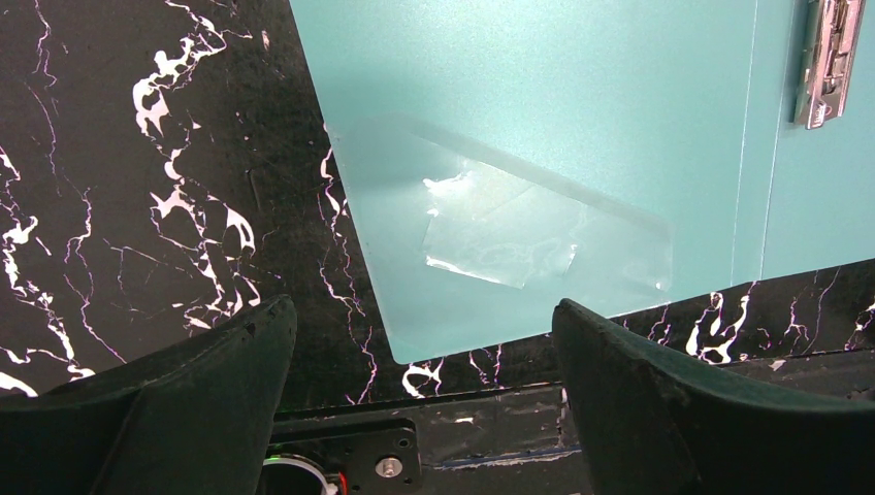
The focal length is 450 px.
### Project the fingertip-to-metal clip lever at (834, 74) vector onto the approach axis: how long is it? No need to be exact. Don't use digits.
one hundred forty-six millimetres

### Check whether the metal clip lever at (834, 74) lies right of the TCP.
yes

